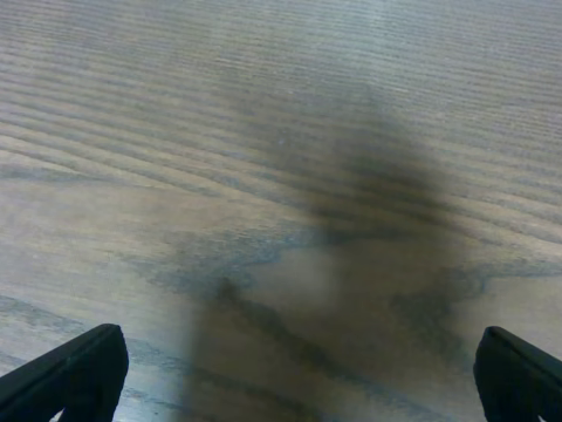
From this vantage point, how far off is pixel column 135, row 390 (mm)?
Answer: 155 mm.
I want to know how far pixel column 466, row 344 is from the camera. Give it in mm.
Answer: 153 mm.
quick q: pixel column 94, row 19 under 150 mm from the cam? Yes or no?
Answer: No.
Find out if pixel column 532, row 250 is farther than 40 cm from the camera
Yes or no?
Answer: No.
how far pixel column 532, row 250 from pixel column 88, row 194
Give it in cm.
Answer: 20.8 cm.
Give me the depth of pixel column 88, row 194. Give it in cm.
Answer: 18.7 cm.
